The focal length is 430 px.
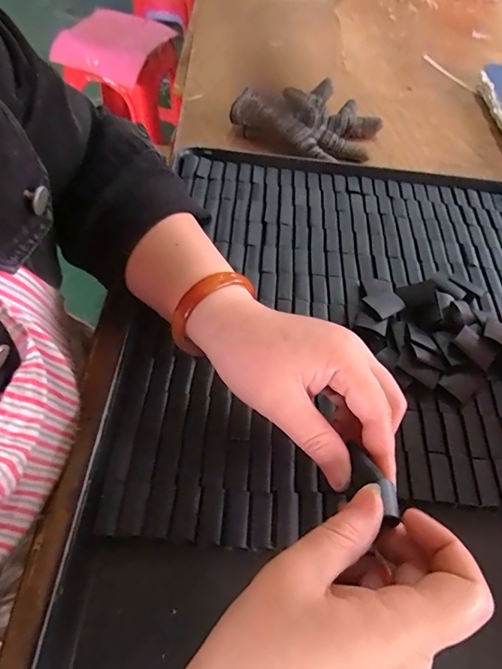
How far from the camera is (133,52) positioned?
4.421 feet

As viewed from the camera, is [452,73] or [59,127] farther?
[452,73]

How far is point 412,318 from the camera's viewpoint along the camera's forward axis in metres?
0.359

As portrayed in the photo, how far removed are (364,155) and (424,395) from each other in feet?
1.081

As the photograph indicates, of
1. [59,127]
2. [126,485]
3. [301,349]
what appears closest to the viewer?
[301,349]

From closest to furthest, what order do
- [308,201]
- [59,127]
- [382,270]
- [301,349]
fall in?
[301,349] → [59,127] → [382,270] → [308,201]

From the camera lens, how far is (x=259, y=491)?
272mm

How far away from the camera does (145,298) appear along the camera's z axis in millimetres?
308

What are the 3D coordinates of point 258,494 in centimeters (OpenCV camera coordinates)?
(0.5, 10.0, 27.1)

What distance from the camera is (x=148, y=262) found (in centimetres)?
29.0

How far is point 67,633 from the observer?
22.9cm

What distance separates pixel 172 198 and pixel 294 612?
0.274 meters

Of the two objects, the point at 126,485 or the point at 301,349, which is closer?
the point at 301,349

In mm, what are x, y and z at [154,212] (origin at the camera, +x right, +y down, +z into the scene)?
(-70, -88, 313)

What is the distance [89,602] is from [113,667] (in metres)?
0.034

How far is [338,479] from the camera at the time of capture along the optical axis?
22.8 cm

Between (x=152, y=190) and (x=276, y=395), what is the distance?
18.4 cm

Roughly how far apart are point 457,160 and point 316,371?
468mm

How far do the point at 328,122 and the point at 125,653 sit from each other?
1.768 feet

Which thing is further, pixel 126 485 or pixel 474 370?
pixel 474 370

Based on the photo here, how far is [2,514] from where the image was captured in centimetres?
24.0

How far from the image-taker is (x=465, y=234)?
44.4cm

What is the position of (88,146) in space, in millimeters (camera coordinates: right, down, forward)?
(-118, -136, 313)
